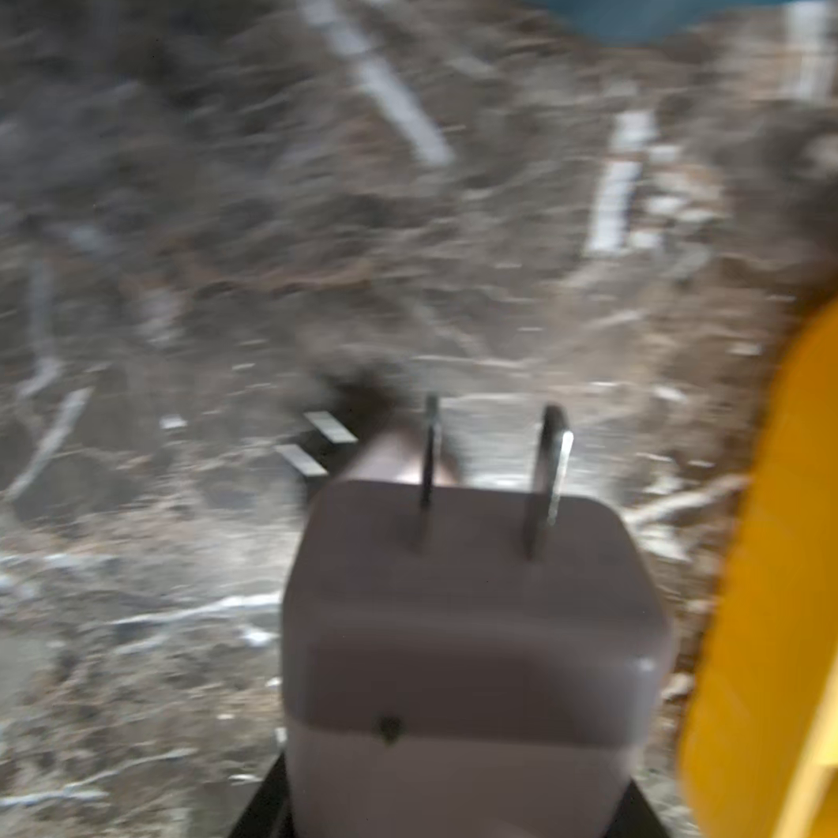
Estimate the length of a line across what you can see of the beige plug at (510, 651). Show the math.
Actual size ≈ 4.3 cm
Edge pixels: (282, 651), (674, 651)
Size in the image = 674 - 282 = 392 px
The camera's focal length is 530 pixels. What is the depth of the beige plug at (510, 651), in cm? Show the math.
Distance from the camera = focal length · actual size / size in the image = 530 · 4.3 / 392 = 5.8 cm
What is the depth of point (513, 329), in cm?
16.7
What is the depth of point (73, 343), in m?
0.152
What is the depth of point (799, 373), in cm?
17.3
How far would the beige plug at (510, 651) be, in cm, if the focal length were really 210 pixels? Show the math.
Distance from the camera = focal length · actual size / size in the image = 210 · 4.3 / 392 = 2.3 cm
